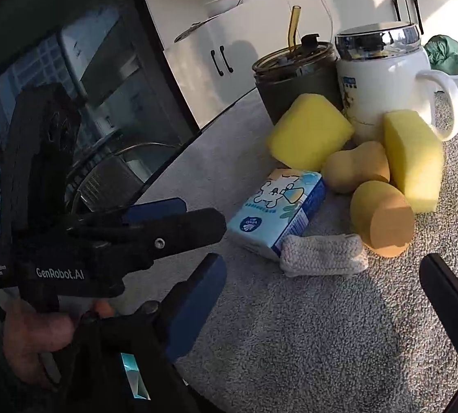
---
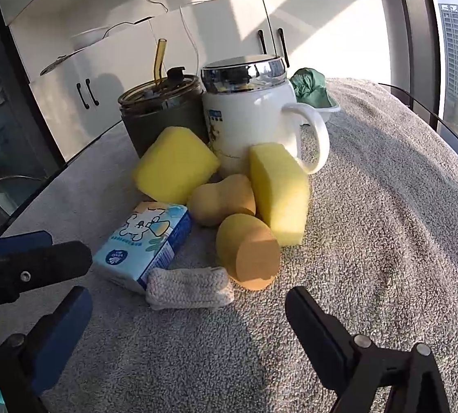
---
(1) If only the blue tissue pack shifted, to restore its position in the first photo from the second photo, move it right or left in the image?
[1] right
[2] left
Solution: [1] right
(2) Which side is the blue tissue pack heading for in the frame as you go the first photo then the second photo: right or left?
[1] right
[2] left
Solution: [2] left
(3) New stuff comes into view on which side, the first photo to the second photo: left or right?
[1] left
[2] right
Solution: [2] right
